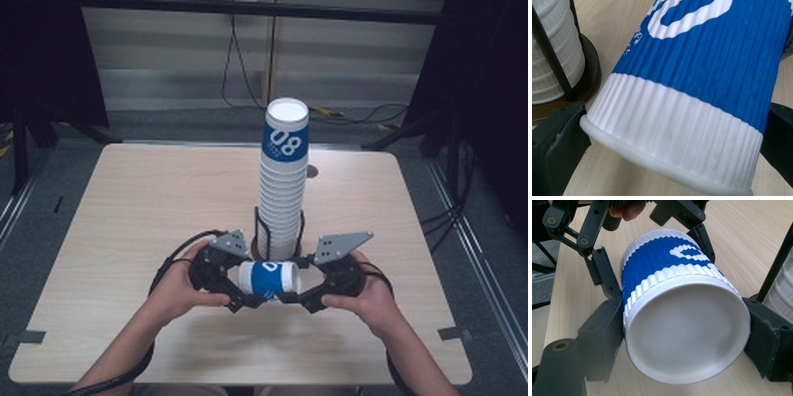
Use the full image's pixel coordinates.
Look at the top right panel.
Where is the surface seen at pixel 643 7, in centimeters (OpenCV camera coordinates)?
(-2.5, -11.6, 25.3)

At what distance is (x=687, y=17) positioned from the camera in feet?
0.237

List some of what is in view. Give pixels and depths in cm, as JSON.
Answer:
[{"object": "cup", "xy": [695, 93], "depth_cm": 6.4}]

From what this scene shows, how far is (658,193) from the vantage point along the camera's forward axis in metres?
0.151

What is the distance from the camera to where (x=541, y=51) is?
0.118 m

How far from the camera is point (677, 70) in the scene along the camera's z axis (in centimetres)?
6.6

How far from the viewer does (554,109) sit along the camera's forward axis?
0.156 meters

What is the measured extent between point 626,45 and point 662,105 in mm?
172

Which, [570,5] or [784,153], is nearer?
[784,153]

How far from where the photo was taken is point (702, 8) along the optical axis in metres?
0.073

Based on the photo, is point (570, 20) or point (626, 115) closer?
point (626, 115)

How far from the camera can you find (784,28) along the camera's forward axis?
3.22 inches

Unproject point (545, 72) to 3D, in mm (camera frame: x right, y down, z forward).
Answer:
(-81, -17, 131)

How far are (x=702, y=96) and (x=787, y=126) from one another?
31mm

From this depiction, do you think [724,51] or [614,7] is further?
[614,7]

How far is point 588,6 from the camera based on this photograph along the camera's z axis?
238mm

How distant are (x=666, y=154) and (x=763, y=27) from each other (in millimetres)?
59
